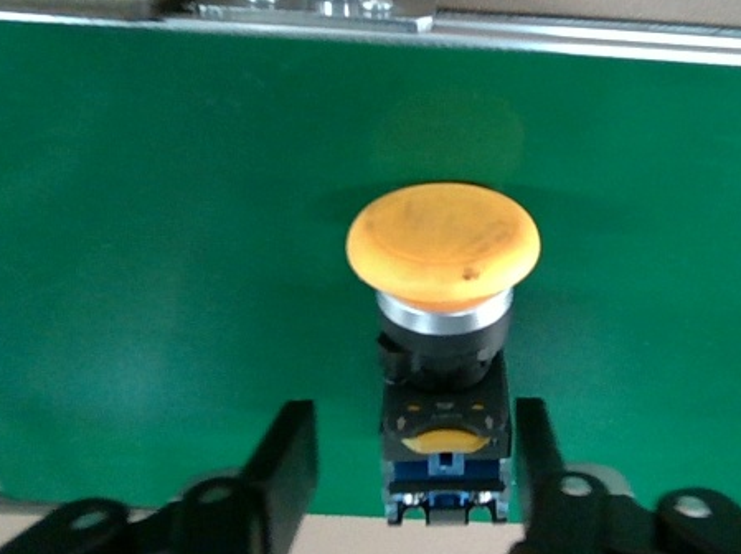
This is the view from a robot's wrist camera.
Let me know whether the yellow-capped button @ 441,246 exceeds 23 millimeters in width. yes
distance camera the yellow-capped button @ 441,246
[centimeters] Depth: 13.3 centimeters.
